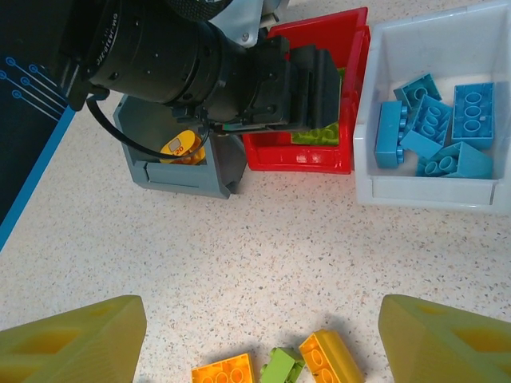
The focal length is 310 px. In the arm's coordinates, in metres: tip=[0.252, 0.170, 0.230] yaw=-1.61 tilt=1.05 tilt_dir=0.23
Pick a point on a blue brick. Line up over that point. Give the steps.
Blue brick: pixel (393, 113)
Spot straight below the gripper: (370, 352)
Gap right in the picture ≈ 0.069 m
Gap up in the picture ≈ 0.213 m
Picture right, in the arm's axes = (cos(yaw), sin(yaw)) = (cos(-1.61), sin(-1.61)) = (-0.039, -0.999)
Picture up, in the arm's axes = (-sin(yaw), cos(yaw)) = (0.999, -0.039)
Move = gap right * picture right + gap up * picture up = 0.069 * (-0.039, -0.999) + 0.213 * (0.999, -0.039) = (0.210, -0.077) m
Goal = tip + move = (0.252, 0.170) + (0.210, -0.077) = (0.462, 0.093) m
Distance to move = sqrt(0.210^2 + (-0.077)^2) = 0.224 m
Lined up before moving (within 0.02 m)? 0.224 >= 0.02, so no
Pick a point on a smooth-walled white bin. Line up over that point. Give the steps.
Smooth-walled white bin: pixel (460, 45)
Spot straight below the gripper: (370, 352)
Gap right in the picture ≈ 0.143 m
Gap up in the picture ≈ 0.263 m
Picture right, in the arm's axes = (cos(yaw), sin(yaw)) = (cos(-1.61), sin(-1.61)) = (-0.039, -0.999)
Picture up, in the arm's axes = (-sin(yaw), cos(yaw)) = (0.999, -0.039)
Move = gap right * picture right + gap up * picture up = 0.143 * (-0.039, -0.999) + 0.263 * (0.999, -0.039) = (0.257, -0.153) m
Goal = tip + move = (0.252, 0.170) + (0.257, -0.153) = (0.509, 0.017) m
Distance to move = sqrt(0.257^2 + (-0.153)^2) = 0.299 m
Lined up before moving (within 0.02 m)? 0.299 >= 0.02, so no
